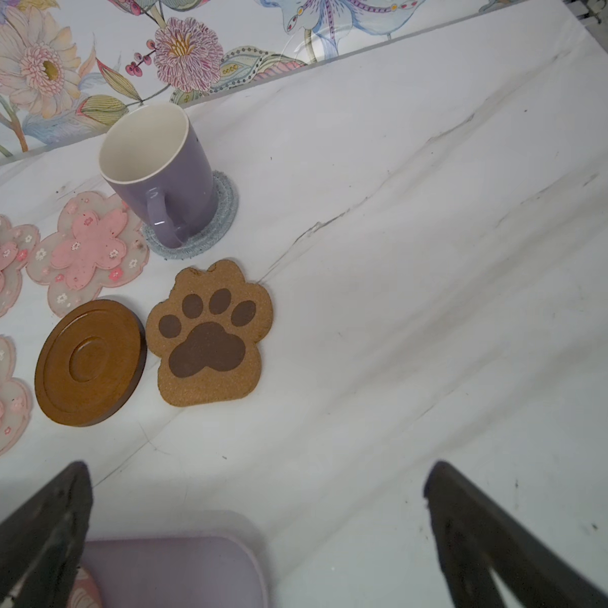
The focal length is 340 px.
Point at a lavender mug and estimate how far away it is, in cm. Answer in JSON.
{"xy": [157, 142], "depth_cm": 32.1}
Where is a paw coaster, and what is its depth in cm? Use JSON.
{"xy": [208, 326], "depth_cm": 29.7}
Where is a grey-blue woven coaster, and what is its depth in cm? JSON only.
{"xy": [201, 241], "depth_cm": 33.9}
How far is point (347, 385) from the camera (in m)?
0.254
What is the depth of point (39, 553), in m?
0.073
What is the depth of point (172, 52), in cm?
43.8
